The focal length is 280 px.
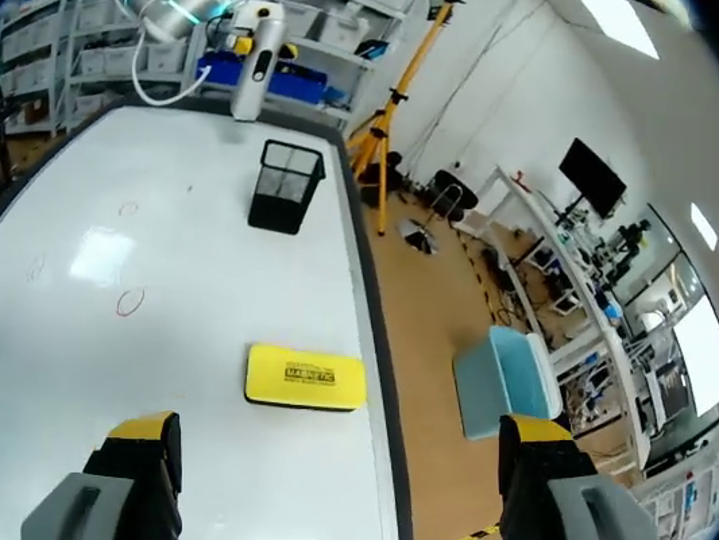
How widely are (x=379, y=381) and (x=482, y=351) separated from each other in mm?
1147

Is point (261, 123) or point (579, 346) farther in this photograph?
point (579, 346)

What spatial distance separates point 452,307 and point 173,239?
5.663 ft

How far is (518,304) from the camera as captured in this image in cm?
226.6

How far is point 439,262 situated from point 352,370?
1899 mm

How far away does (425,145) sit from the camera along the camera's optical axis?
253.0 centimetres

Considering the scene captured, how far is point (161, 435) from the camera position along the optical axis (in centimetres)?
5.9

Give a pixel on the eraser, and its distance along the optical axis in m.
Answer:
(304, 377), 0.228 m

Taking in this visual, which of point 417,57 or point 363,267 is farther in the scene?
point 417,57

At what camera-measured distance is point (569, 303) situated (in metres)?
2.833

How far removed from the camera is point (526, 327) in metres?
2.102

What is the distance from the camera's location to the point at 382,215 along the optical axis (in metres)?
1.878

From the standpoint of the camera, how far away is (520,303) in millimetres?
2289

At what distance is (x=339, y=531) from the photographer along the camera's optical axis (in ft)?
0.543

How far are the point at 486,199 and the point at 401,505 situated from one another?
11.086ft

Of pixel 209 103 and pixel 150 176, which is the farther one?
pixel 209 103

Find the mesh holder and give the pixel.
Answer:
(286,188)

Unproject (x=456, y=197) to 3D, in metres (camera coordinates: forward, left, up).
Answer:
(1.641, -0.596, 0.449)

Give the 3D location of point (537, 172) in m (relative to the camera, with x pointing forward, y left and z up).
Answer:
(2.793, -2.142, 1.214)
